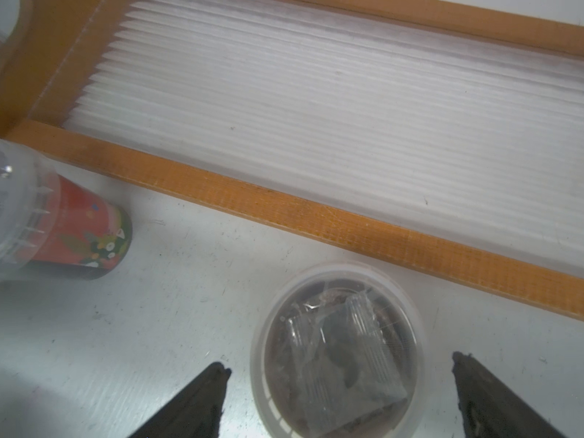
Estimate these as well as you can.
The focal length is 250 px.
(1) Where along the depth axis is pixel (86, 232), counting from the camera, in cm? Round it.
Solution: 16cm
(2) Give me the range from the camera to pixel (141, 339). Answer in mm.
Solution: 168mm
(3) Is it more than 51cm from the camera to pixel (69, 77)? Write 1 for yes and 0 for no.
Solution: 0
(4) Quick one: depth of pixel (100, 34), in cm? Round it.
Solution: 23cm
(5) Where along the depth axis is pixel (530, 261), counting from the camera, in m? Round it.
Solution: 0.14m
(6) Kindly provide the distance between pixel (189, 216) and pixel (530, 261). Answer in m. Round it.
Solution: 0.23m
